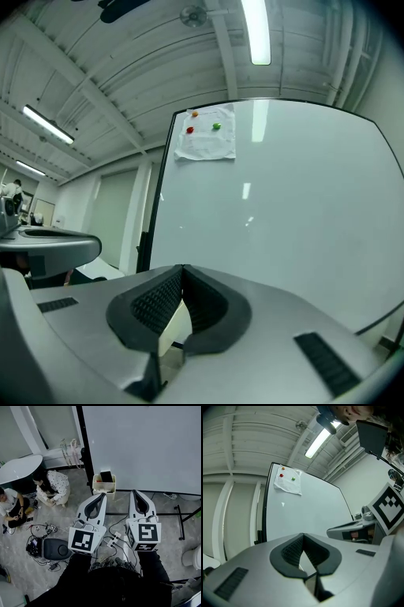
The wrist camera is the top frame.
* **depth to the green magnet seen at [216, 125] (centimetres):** 38.8
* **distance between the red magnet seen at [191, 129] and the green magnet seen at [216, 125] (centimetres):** 9.4
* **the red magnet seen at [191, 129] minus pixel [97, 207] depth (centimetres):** -179.9
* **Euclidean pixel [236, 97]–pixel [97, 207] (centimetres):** 343.4
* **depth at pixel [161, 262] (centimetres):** 28.7
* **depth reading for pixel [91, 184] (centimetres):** 227.5
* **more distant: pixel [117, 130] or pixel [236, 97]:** pixel [117, 130]
